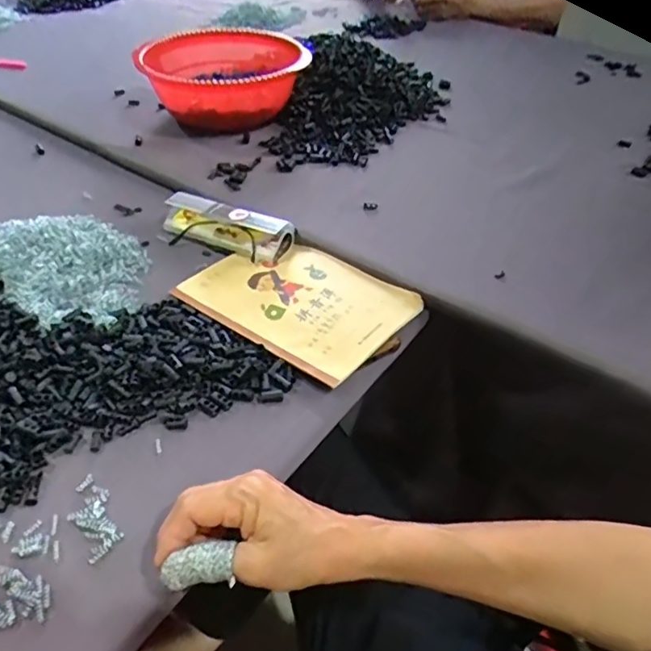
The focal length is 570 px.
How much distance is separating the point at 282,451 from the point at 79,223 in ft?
1.231

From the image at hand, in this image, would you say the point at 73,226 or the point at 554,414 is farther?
the point at 73,226

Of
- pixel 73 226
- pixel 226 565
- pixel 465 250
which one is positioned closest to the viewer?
pixel 226 565

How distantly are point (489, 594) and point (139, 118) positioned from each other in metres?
0.808

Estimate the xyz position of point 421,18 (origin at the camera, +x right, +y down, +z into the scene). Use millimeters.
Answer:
(215, -688, 1265)

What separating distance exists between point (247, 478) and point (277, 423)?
11.8 centimetres

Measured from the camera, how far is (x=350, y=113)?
2.723 ft

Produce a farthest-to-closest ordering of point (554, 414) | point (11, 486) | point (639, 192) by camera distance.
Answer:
point (639, 192)
point (554, 414)
point (11, 486)

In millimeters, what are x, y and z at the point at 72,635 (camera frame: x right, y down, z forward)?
(-155, 190, 349)

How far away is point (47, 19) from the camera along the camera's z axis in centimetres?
128.5

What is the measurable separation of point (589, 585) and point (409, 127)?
67.6 cm

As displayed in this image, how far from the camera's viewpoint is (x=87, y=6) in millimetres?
1351

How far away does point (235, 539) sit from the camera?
349 millimetres

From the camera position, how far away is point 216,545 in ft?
1.127

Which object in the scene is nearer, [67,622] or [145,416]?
[67,622]

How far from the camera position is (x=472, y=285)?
1146 mm

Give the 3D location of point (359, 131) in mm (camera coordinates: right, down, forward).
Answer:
(48, -277, 805)

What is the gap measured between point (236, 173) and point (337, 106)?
0.701 ft

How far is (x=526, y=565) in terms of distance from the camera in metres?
0.348

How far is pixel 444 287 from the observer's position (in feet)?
3.918

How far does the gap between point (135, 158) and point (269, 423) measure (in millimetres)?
489

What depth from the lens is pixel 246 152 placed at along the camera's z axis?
77.6 cm

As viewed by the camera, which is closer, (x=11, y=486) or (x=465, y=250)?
(x=11, y=486)
